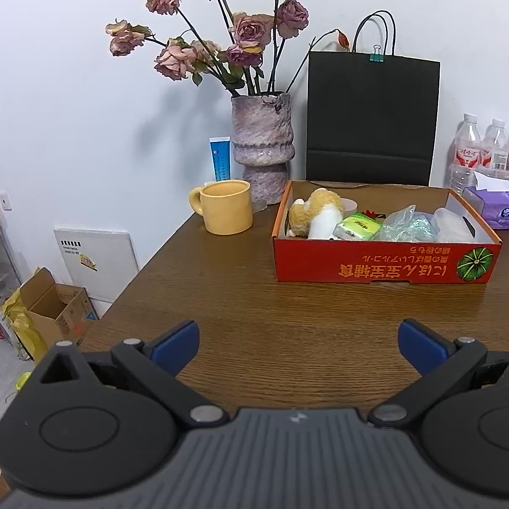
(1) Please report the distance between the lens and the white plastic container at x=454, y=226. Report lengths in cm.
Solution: 46.8 centimetres
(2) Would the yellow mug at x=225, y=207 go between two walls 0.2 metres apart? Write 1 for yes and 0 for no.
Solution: 1
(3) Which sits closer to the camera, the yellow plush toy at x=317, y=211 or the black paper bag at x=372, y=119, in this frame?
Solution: The yellow plush toy
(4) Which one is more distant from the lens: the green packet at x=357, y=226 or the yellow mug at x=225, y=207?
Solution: The yellow mug
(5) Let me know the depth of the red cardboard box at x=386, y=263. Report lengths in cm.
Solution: 41.1 centimetres
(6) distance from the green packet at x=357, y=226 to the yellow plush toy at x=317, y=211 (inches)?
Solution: 2.6 inches
